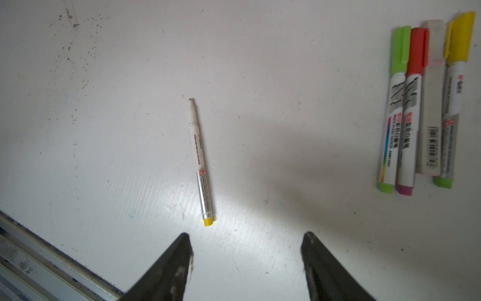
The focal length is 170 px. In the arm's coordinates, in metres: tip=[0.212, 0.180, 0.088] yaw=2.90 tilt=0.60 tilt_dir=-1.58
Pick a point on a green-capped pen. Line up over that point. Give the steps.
Green-capped pen: at (395, 109)
Going straight down, the gripper lands at: (256, 209)
Offset right in the image ≈ 0.132 m
Offset up in the image ≈ 0.092 m
Image right, in the arm's axes = (cos(yaw), sin(yaw)) = (cos(2.90), sin(2.90)) = (-0.971, 0.239)
Image up, in the arm's axes = (-sin(yaw), cos(yaw)) = (-0.239, -0.971)
Move = offset right · image right + offset up · image up = 0.132 · (-0.971, 0.239) + 0.092 · (-0.239, -0.971) = (-0.150, -0.058) m
New position = tip + move = (0.212, 0.180) + (-0.150, -0.058) = (0.062, 0.122) m
Length of the move = √((-0.150)² + (-0.058)²) = 0.161 m
Lined up before moving (within 0.02 m)? 0.161 ≥ 0.02, so no
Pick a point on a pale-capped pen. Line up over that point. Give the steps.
Pale-capped pen: at (431, 117)
Going straight down, the gripper lands at: (256, 209)
Offset right in the image ≈ 0.161 m
Offset up in the image ≈ 0.084 m
Image right, in the arm's axes = (cos(yaw), sin(yaw)) = (cos(2.90), sin(2.90)) = (-0.971, 0.239)
Image up, in the arm's axes = (-sin(yaw), cos(yaw)) = (-0.239, -0.971)
Move = offset right · image right + offset up · image up = 0.161 · (-0.971, 0.239) + 0.084 · (-0.239, -0.971) = (-0.176, -0.043) m
New position = tip + move = (0.212, 0.180) + (-0.176, -0.043) = (0.036, 0.137) m
Length of the move = √((-0.176)² + (-0.043)²) = 0.181 m
Lined up before moving (within 0.02 m)? 0.181 ≥ 0.02, so no
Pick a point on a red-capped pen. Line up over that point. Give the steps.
Red-capped pen: at (412, 117)
Going straight down, the gripper lands at: (256, 209)
Offset right in the image ≈ 0.146 m
Offset up in the image ≈ 0.084 m
Image right, in the arm's axes = (cos(yaw), sin(yaw)) = (cos(2.90), sin(2.90)) = (-0.971, 0.239)
Image up, in the arm's axes = (-sin(yaw), cos(yaw)) = (-0.239, -0.971)
Move = offset right · image right + offset up · image up = 0.146 · (-0.971, 0.239) + 0.084 · (-0.239, -0.971) = (-0.162, -0.047) m
New position = tip + move = (0.212, 0.180) + (-0.162, -0.047) = (0.050, 0.133) m
Length of the move = √((-0.162)² + (-0.047)²) = 0.169 m
Lined up before moving (within 0.02 m)? 0.169 ≥ 0.02, so no
